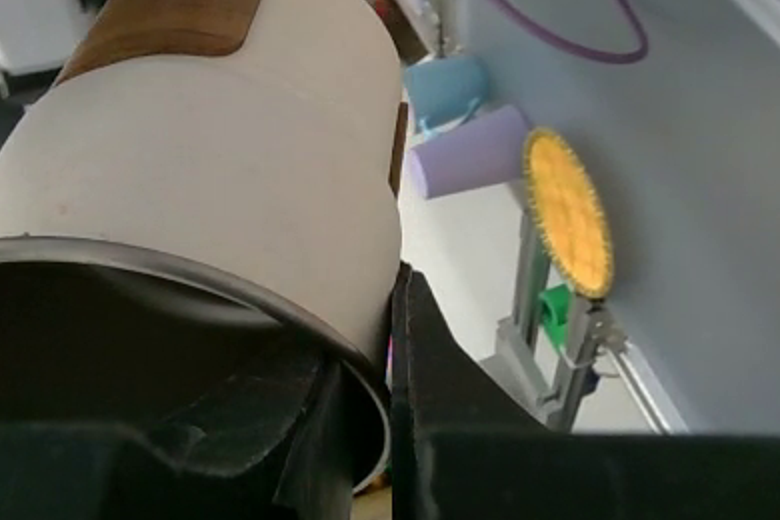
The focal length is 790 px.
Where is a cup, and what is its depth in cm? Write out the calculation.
Location: (475, 155)
Edges: (460, 126), (484, 185)
Span in pixels = sqrt((484 - 460)^2 + (185 - 126)^2) = 64 px
True span: about 7.2 cm
Distance = focal length * true span / span in pixels = 790 * 7.2 / 64 = 88.9 cm
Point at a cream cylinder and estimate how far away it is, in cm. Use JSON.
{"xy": [185, 209], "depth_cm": 10.3}
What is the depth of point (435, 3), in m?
1.08
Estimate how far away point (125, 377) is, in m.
0.15
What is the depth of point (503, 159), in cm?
87.6
